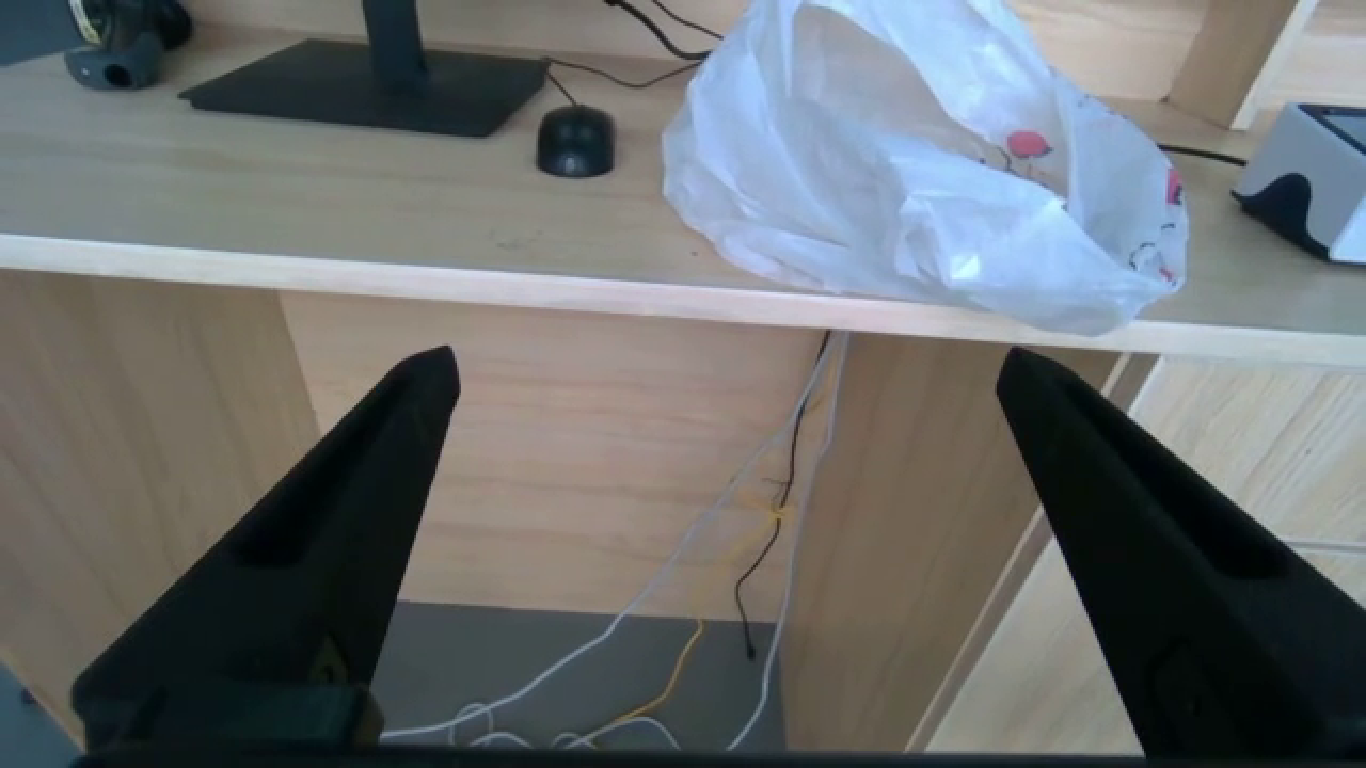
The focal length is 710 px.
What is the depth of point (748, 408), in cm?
98.1
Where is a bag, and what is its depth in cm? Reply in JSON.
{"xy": [899, 167], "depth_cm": 26.1}
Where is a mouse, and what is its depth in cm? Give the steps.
Location: (577, 139)
Edges: (538, 141), (613, 141)
Size in pixels = 613 - 538 = 75 px
Actual size ≈ 4.8 cm
Distance from the camera = focal length × actual size / size in pixels = 710 × 4.8 / 75 = 45.4 cm
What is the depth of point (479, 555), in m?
1.204
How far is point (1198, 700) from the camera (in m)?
0.079
